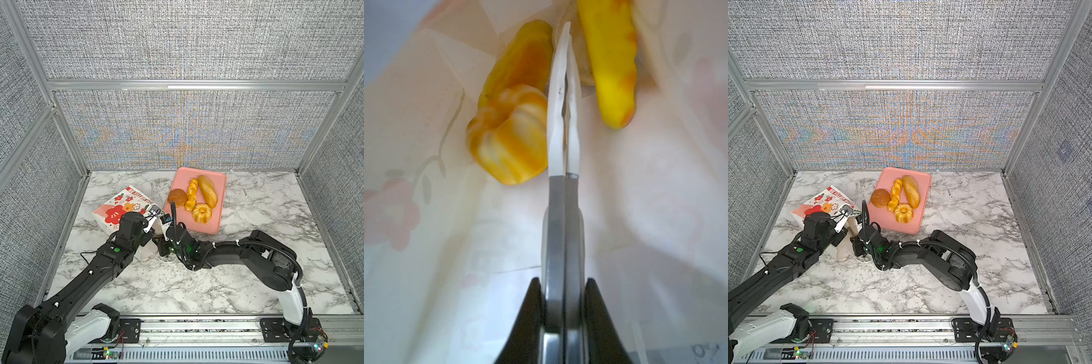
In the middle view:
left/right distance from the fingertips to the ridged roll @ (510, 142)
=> Left 4.3 cm.
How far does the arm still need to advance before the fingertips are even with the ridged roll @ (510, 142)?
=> 9.7 cm.
